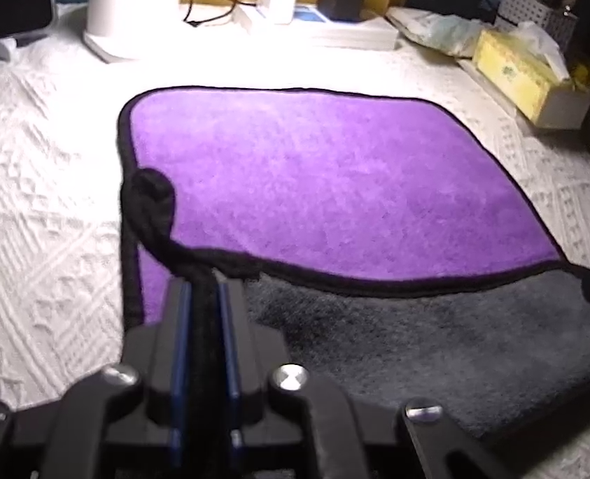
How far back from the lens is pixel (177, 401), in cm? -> 7.4 cm.
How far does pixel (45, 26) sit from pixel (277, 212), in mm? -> 295 mm.
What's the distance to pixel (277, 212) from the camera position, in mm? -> 247 mm.
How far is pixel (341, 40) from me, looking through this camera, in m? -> 0.447 m.
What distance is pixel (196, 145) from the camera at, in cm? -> 27.1 cm.
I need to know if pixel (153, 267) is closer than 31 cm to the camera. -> Yes.
